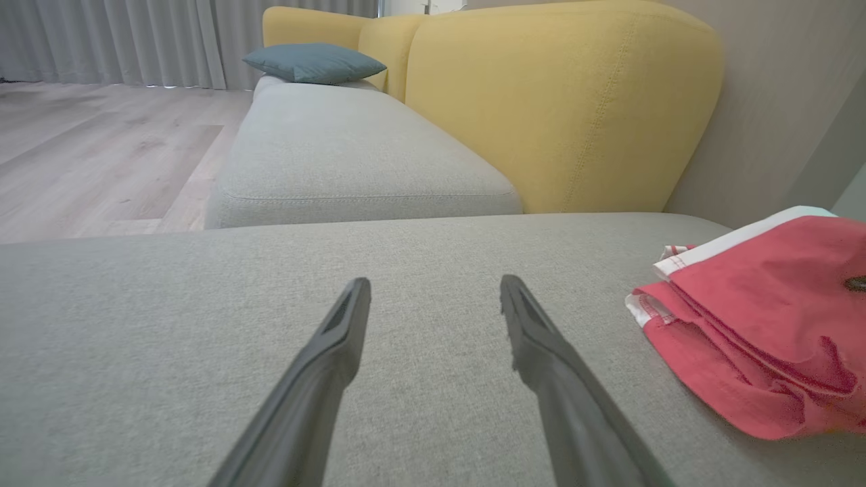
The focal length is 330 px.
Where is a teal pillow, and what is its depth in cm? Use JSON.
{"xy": [302, 63], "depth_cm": 136.9}
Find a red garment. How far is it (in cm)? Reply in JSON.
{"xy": [756, 322], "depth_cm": 20.5}
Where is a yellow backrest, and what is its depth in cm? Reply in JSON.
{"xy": [572, 86], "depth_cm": 57.0}
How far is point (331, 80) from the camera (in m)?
1.427
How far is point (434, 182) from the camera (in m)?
0.590
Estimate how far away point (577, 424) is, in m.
0.063
